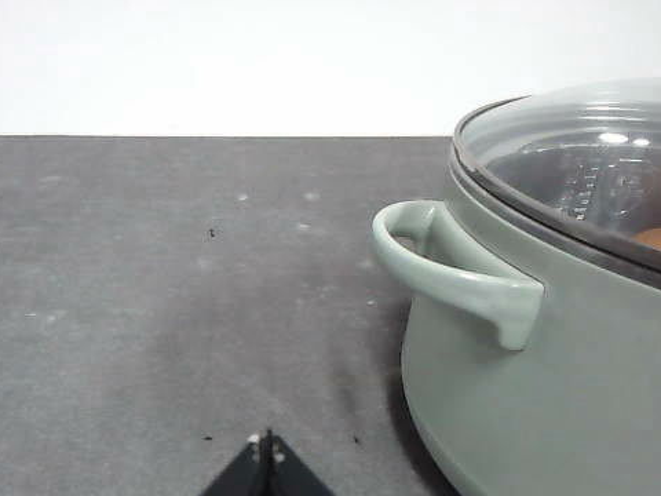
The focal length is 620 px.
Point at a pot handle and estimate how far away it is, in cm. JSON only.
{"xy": [508, 302], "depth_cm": 19.4}
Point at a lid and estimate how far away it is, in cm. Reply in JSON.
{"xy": [594, 159], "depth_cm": 31.8}
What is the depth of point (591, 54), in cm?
72.5
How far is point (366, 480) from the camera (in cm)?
28.5
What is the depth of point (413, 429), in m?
0.32
